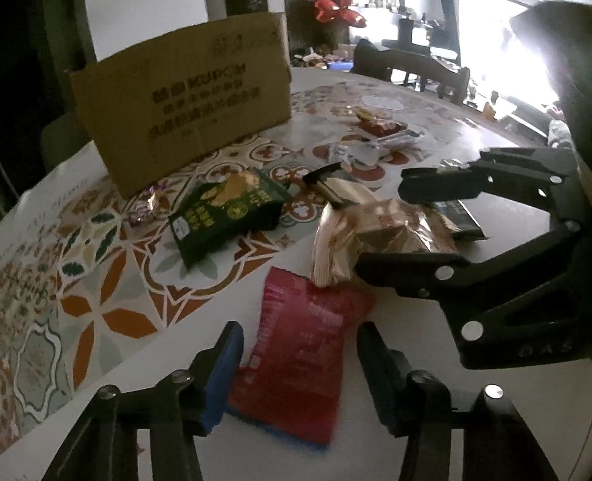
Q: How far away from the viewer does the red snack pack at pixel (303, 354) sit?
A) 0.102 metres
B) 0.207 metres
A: A
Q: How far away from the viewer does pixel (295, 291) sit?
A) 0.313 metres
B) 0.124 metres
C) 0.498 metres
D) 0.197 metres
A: B
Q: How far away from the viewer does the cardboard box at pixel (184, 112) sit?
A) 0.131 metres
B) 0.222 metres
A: B
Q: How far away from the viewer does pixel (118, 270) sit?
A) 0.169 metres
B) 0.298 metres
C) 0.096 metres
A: A
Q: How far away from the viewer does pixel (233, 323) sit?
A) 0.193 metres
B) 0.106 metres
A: B
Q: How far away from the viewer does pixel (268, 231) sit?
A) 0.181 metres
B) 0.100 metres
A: A
